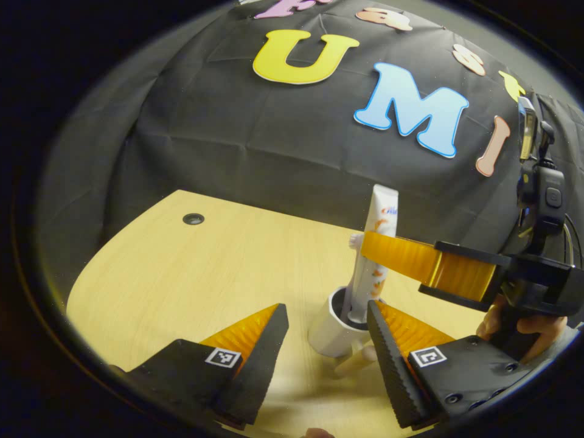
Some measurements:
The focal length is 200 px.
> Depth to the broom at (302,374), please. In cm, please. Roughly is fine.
not visible
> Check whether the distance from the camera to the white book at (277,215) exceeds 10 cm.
no white book in view
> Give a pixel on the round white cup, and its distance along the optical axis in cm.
(331,332), 19 cm
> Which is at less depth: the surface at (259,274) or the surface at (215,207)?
the surface at (259,274)
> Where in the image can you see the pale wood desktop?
(189,286)
